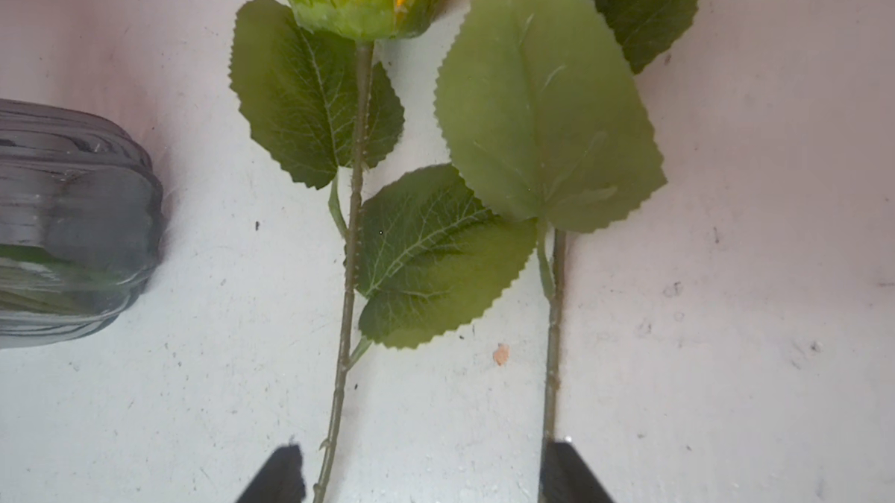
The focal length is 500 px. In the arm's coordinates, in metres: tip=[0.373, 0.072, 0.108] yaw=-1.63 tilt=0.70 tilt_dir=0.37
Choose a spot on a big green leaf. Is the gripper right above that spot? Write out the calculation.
Big green leaf: pixel (443, 257)
Where the gripper would land: (514, 376)
Error right in the image ≈ -0.020 m
Error up in the image ≈ 0.040 m
Image right, in the arm's axes = (cos(yaw), sin(yaw)) = (cos(-1.63), sin(-1.63)) = (-0.059, -0.998)
Image up, in the arm's axes = (-sin(yaw), cos(yaw)) = (0.998, -0.059)
Move = error right × image right + error up × image up = -0.020 × (-0.059, -0.998) + 0.040 × (0.998, -0.059) = (0.041, 0.018) m
New position = tip + move = (0.373, 0.072) + (0.041, 0.018) = (0.414, 0.090) m
Length of the move = √(0.041² + 0.018²) = 0.045 m
Lined up (within 0.02 m)? 0.045 ≥ 0.02, so no
